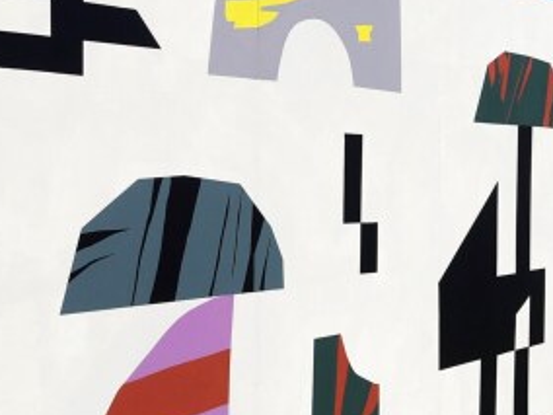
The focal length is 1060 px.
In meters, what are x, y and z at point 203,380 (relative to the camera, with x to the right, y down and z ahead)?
(-0.28, 0.69, 4.32)

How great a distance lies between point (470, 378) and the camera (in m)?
5.72

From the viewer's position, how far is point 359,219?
16.5 feet

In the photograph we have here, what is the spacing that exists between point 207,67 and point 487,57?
2.08 meters

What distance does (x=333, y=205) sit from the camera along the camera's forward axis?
489cm

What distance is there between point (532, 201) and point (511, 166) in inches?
13.1

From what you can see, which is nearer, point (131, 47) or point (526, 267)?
point (131, 47)

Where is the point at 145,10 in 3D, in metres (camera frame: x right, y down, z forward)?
(-0.48, -0.73, 4.08)

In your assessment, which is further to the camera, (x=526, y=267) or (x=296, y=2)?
(x=526, y=267)

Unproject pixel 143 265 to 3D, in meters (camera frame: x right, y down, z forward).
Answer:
(-0.49, 0.22, 4.11)

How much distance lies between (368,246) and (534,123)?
169 cm

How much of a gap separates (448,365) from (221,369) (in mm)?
1655

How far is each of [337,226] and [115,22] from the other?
4.83 feet

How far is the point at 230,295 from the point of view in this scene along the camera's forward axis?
4418 mm

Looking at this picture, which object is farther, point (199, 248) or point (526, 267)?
point (526, 267)

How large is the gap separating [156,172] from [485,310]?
7.96 ft

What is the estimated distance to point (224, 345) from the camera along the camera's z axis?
440cm

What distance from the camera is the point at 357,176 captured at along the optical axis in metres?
5.00

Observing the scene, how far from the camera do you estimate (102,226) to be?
397cm

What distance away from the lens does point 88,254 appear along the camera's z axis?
394 centimetres

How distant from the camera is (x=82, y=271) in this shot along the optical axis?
155 inches
